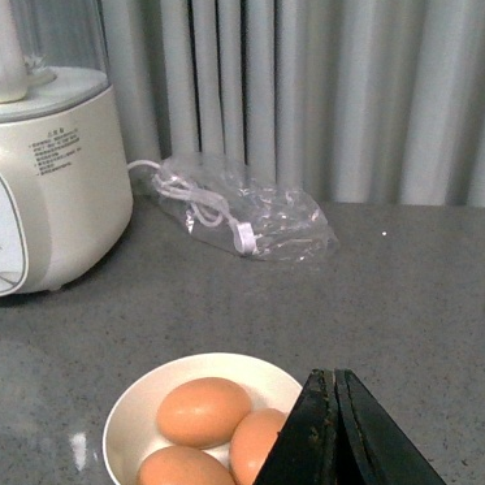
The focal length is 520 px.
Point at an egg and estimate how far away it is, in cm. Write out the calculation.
Pixel: (200, 412)
Edges: (157, 412), (247, 412)
Size in pixels = 247 - 157 = 90 px
Real size: about 5.5 cm
Distance from the camera = focal length * real size / size in pixels = 520 * 5.5 / 90 = 31.8 cm
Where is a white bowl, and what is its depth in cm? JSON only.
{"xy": [130, 434], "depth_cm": 30.7}
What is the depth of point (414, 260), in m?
0.559
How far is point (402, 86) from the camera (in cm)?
63.7
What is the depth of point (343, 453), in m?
0.083
